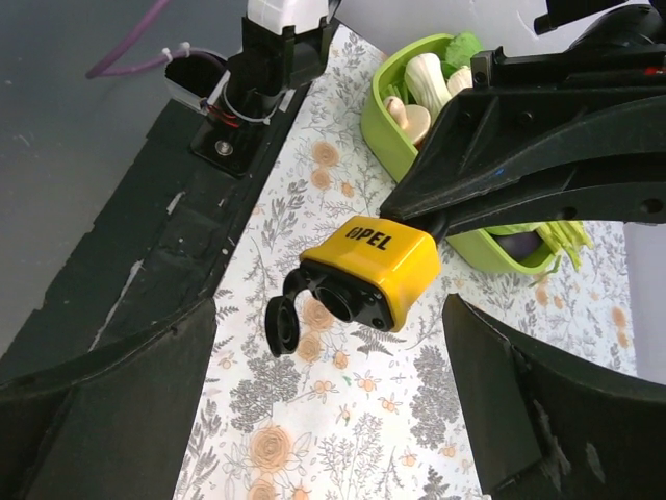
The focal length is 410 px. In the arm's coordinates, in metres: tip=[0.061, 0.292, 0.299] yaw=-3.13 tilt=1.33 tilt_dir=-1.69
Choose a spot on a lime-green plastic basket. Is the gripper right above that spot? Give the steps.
Lime-green plastic basket: pixel (477, 247)
Going straight down, the gripper lands at: (194, 387)
Error right in the image: about 0.330 m
Error up in the image: about 0.189 m
Image right, in the arm's axes = (cos(yaw), sin(yaw)) = (cos(-3.13), sin(-3.13)) = (-1.000, -0.012)
Image up, in the arm's axes = (-sin(yaw), cos(yaw)) = (0.012, -1.000)
Move = error right * image right + error up * image up = 0.330 * (-1.000, -0.012) + 0.189 * (0.012, -1.000) = (-0.328, -0.193) m
New position = tip + move = (0.061, 0.292) + (-0.328, -0.193) = (-0.267, 0.099) m
Distance to move = sqrt((-0.328)^2 + (-0.193)^2) = 0.381 m
Lined up (within 0.02 m)? 0.381 >= 0.02, so no
